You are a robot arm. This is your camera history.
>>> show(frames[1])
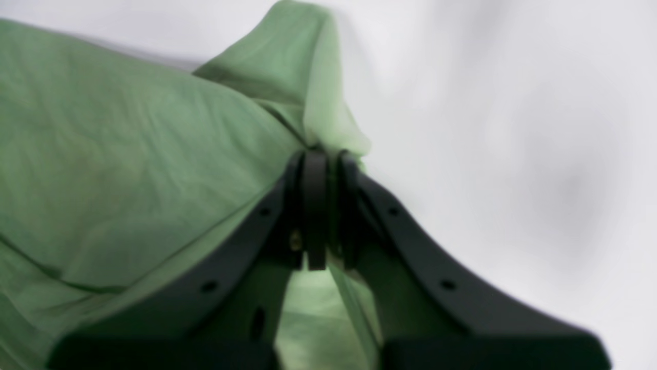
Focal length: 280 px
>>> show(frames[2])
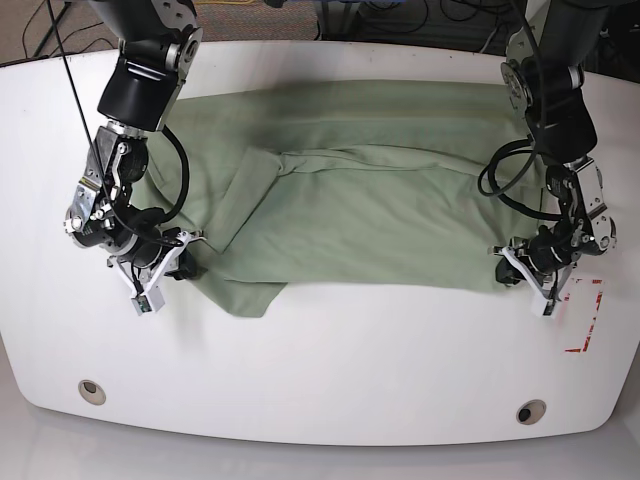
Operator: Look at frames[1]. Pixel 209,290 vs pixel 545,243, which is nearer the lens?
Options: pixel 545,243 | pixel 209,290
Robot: pixel 209,290
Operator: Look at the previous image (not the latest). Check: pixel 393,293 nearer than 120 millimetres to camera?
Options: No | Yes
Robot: Yes
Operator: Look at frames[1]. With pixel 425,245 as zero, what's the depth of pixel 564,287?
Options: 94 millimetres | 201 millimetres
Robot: 94 millimetres
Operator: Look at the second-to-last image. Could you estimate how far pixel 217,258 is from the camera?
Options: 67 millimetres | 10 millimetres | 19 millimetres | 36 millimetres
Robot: 67 millimetres
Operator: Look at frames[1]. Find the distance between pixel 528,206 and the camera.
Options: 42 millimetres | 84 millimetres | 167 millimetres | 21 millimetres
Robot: 167 millimetres
